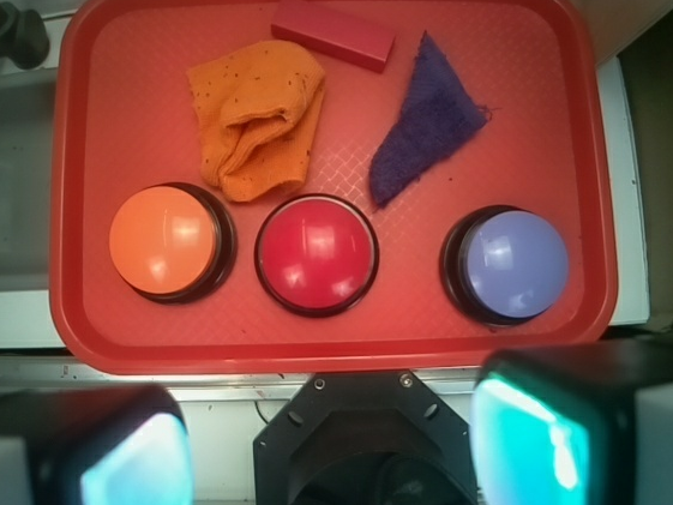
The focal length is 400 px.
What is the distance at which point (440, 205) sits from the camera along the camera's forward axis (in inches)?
12.39

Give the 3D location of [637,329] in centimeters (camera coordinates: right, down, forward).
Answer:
(25.4, 6.4, 31.7)

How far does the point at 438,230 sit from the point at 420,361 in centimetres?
10.2

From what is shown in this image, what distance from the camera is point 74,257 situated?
30.1 centimetres

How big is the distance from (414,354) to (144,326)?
208 mm

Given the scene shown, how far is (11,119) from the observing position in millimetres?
328

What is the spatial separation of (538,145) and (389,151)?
0.123 meters

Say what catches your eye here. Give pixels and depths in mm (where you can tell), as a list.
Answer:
- purple button (512, 263): 270 mm
- red button (316, 254): 277 mm
- small dark purple knitted cloth (422, 121): 317 mm
- orange knitted cloth (254, 116)
- red tray (102, 323): 301 mm
- red block (332, 31): 316 mm

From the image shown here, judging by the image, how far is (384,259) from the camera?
1.017 ft

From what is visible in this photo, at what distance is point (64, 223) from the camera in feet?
0.967

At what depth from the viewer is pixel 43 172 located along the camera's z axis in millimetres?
323

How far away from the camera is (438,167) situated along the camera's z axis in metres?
0.318

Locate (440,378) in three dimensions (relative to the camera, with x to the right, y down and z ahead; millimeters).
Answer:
(81, 97, 302)

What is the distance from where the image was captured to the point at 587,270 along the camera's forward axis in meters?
0.308

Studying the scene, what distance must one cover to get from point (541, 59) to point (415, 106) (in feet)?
0.391
